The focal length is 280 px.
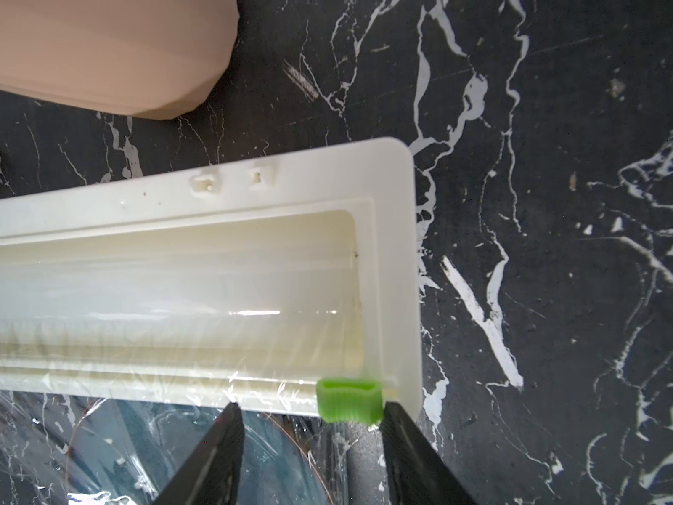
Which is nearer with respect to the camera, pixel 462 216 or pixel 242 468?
pixel 242 468

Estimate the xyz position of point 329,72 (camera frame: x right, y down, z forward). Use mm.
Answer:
(-5, -98, 166)

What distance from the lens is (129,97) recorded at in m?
0.131

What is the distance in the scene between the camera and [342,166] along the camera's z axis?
0.094m

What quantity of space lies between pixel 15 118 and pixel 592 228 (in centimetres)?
39.6

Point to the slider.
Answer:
(350, 400)

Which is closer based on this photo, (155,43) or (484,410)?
(155,43)

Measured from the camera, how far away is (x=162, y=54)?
0.121 m

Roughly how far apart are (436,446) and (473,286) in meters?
0.097

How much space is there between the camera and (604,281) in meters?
0.159

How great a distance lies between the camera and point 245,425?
0.256 feet

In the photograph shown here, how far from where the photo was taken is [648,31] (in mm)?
146

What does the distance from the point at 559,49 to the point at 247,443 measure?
21.0 centimetres

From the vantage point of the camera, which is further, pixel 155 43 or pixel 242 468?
pixel 155 43

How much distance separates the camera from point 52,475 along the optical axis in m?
0.237

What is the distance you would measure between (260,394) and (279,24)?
18.8cm

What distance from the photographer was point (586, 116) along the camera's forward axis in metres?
0.153

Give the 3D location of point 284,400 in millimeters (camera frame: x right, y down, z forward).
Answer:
(-21, 55, 110)
